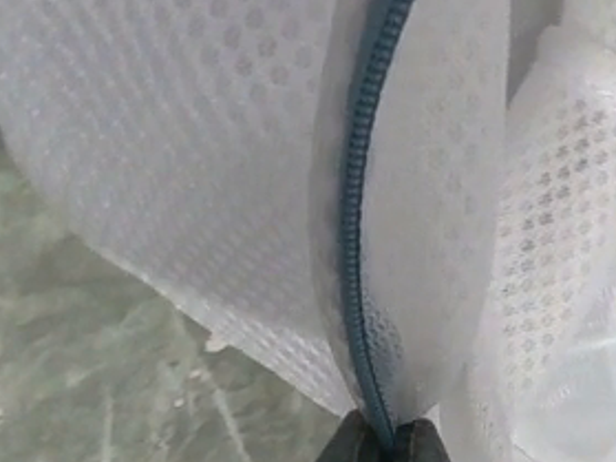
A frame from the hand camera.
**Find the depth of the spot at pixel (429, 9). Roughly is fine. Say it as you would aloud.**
eleven centimetres

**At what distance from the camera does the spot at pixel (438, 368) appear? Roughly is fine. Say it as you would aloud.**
thirteen centimetres

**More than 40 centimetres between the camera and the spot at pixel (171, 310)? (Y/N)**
N

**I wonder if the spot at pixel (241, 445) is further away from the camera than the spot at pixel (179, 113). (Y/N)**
Y

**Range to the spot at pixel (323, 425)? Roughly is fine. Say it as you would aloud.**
twenty-five centimetres

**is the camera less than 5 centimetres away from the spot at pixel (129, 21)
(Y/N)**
N

